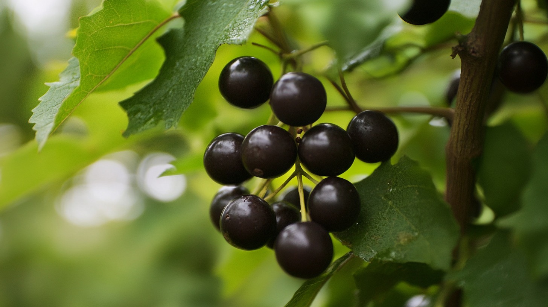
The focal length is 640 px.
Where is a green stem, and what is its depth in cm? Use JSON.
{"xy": [280, 187], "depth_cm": 19.8}
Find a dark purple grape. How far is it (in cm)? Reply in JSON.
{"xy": [303, 249], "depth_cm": 17.5}
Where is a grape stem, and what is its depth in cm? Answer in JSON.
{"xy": [301, 189], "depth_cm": 19.0}
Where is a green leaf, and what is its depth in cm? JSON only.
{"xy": [402, 219], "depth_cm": 18.5}
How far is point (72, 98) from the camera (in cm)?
19.4
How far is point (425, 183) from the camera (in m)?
0.187
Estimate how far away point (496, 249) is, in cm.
21.3
